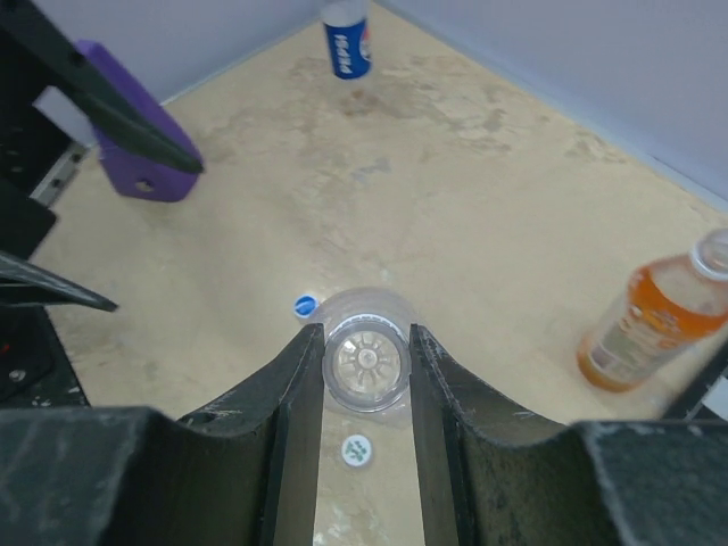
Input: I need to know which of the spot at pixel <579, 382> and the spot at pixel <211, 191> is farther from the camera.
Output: the spot at pixel <211, 191>
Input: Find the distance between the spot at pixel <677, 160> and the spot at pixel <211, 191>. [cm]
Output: 61.9 centimetres
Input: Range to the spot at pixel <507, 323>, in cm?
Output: 48.7 centimetres
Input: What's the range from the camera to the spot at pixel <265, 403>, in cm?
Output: 8.1 centimetres
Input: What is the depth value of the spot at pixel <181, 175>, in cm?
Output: 60.5 centimetres
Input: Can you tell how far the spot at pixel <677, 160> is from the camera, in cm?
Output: 56.7 centimetres
